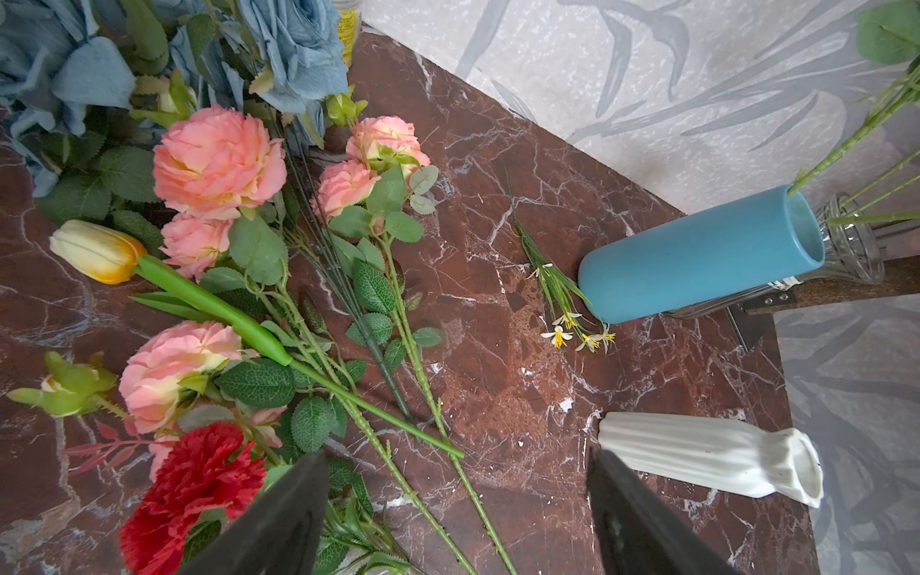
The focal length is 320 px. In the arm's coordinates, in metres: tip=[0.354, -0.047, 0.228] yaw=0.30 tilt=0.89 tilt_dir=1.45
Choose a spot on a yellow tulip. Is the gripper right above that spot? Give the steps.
Yellow tulip: at (103, 252)
Going straight down, the gripper lands at: (347, 424)
Gap right in the image ≈ -0.166 m
Gap up in the image ≈ 0.103 m
Image right, in the arm's axes = (cos(yaw), sin(yaw)) = (cos(0.30), sin(0.30)) = (0.955, 0.296)
Image up, in the arm's axes = (-sin(yaw), cos(yaw)) = (-0.296, 0.955)
Move = gap right × image right + gap up × image up = -0.166 × (0.955, 0.296) + 0.103 × (-0.296, 0.955) = (-0.189, 0.049) m
Goal = tip + move = (0.354, -0.047) + (-0.189, 0.049) = (0.165, 0.002) m
Distance to move = √((-0.189)² + 0.049²) = 0.195 m
Lined up (within 0.02 m)? 0.195 ≥ 0.02, so no
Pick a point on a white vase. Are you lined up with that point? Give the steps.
White vase: at (720, 454)
Going straight down, the gripper lands at: (347, 424)
Gap right in the image ≈ 0.299 m
Gap up in the image ≈ -0.024 m
Image right, in the arm's axes = (cos(yaw), sin(yaw)) = (cos(0.30), sin(0.30)) = (0.955, 0.296)
Image up, in the arm's axes = (-sin(yaw), cos(yaw)) = (-0.296, 0.955)
Move = gap right × image right + gap up × image up = 0.299 × (0.955, 0.296) + (-0.024) × (-0.296, 0.955) = (0.293, 0.066) m
Goal = tip + move = (0.354, -0.047) + (0.293, 0.066) = (0.647, 0.019) m
Distance to move = √(0.293² + 0.066²) = 0.300 m
Lined up (within 0.02 m)? 0.300 ≥ 0.02, so no
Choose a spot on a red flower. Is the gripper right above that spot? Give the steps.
Red flower: at (202, 482)
Going straight down, the gripper lands at: (347, 424)
Gap right in the image ≈ -0.081 m
Gap up in the image ≈ -0.019 m
Image right, in the arm's axes = (cos(yaw), sin(yaw)) = (cos(0.30), sin(0.30)) = (0.955, 0.296)
Image up, in the arm's axes = (-sin(yaw), cos(yaw)) = (-0.296, 0.955)
Move = gap right × image right + gap up × image up = -0.081 × (0.955, 0.296) + (-0.019) × (-0.296, 0.955) = (-0.072, -0.042) m
Goal = tip + move = (0.354, -0.047) + (-0.072, -0.042) = (0.282, -0.089) m
Distance to move = √((-0.072)² + (-0.042)²) = 0.083 m
Lined up (within 0.02 m)? 0.083 ≥ 0.02, so no
